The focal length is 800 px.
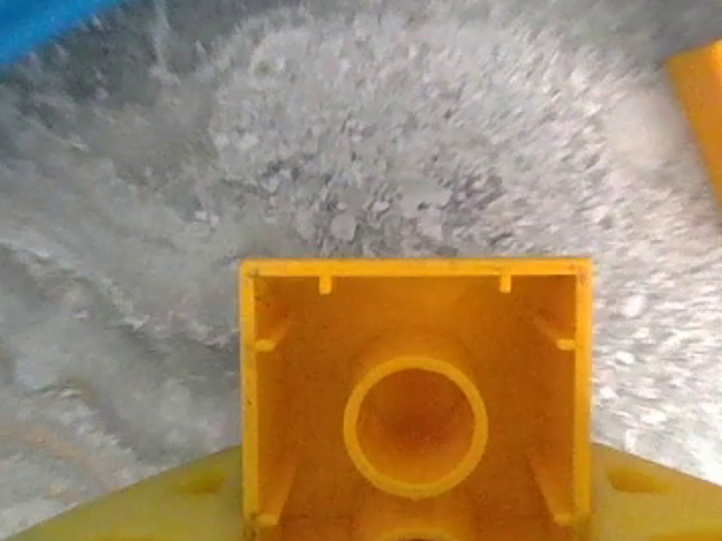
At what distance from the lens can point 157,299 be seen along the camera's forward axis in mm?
122

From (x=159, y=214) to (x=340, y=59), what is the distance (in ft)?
0.12

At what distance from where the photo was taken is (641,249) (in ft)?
0.39

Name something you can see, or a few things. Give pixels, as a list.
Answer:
- held yellow brick [411,379]

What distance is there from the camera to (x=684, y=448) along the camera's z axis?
124 millimetres

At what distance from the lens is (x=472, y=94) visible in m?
0.12

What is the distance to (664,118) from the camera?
0.12m

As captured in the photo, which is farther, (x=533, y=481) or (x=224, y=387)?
(x=224, y=387)

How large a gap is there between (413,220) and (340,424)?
0.04m

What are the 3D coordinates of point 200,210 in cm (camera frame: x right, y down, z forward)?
(-2.4, -0.9, 12.0)

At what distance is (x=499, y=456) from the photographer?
0.09m

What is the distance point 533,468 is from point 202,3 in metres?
0.08

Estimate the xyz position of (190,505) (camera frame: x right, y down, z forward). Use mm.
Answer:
(-16, 22, 79)

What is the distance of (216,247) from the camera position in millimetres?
121

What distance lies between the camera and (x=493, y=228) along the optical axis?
0.12m

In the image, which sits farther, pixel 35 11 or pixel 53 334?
pixel 53 334

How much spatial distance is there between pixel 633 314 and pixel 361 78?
55 millimetres
